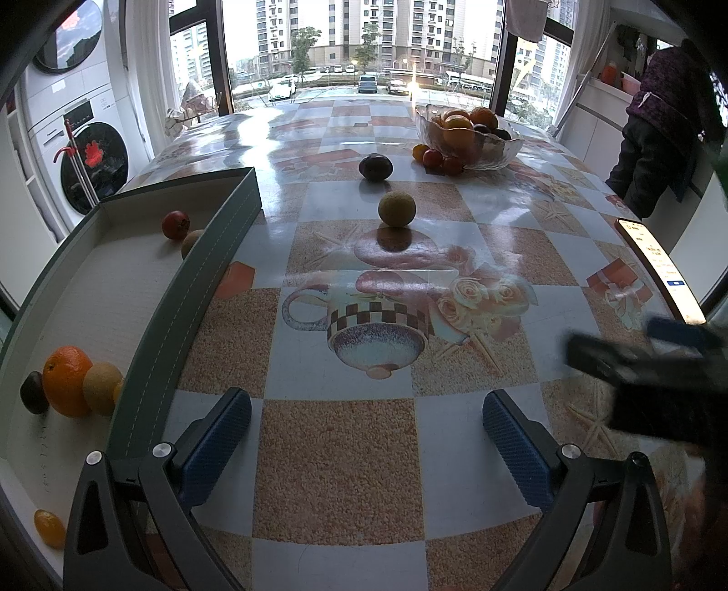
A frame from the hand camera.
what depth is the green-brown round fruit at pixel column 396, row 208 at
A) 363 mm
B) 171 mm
B

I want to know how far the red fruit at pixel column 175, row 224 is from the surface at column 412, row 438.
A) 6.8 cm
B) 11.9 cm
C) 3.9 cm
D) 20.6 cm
D

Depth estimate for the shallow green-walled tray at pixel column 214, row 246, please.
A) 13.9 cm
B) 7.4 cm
A

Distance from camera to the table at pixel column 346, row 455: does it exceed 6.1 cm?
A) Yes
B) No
A

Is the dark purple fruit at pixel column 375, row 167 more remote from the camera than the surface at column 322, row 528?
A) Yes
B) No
A

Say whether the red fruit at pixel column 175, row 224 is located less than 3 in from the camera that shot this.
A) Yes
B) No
B

